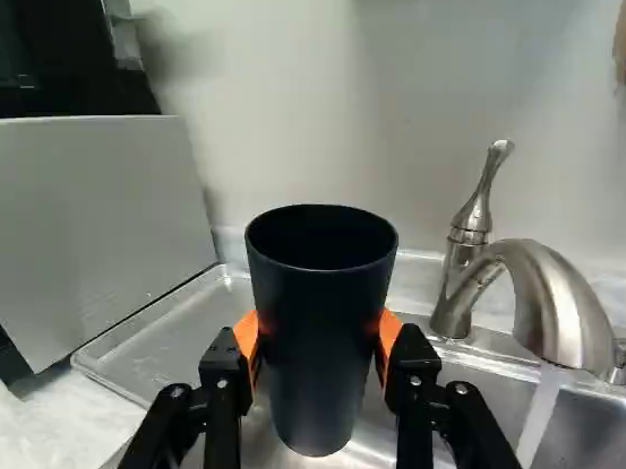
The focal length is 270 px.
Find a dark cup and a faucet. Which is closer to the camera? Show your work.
Dark cup: pixel (319, 258), depth ≈ 18.6 cm
Faucet: pixel (563, 326), depth ≈ 15.6 cm
Depths: 15.6 < 18.6
Answer: faucet
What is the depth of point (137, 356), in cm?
39.4
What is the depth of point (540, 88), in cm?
33.2
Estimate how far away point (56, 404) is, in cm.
32.8
